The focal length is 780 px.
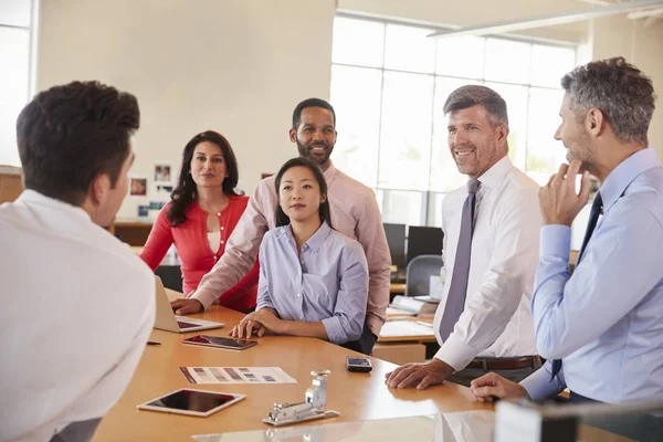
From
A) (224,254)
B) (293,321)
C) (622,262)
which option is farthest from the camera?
(224,254)

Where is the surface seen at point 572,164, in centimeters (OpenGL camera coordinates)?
(63, 15, -206)

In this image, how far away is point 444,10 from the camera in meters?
11.1

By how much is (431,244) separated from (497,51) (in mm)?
3755

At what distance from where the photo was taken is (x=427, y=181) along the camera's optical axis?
38.5 feet

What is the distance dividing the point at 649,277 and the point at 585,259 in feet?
0.51

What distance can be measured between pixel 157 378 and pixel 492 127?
4.88 feet

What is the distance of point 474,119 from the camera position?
2.89 meters

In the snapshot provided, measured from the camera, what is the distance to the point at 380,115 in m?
11.4

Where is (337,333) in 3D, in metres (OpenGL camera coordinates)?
(0.03, -0.47, -3.26)

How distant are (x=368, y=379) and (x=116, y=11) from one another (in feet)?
24.3

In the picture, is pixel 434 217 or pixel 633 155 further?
pixel 434 217

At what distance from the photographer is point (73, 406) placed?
139 centimetres

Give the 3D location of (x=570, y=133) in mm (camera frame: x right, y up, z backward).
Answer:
(634, 233, -2080)

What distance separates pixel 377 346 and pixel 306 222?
1.51 metres

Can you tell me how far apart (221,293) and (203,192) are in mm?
637

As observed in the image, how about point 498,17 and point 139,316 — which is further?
point 498,17

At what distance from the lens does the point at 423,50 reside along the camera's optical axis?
1152 centimetres

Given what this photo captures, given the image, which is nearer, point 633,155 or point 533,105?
point 633,155

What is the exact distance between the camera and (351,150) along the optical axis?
11.2m

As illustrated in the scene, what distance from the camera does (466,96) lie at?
289 centimetres

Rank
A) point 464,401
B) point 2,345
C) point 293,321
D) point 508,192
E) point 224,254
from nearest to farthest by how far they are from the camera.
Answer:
point 2,345 → point 464,401 → point 508,192 → point 293,321 → point 224,254

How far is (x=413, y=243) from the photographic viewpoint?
9.92 meters
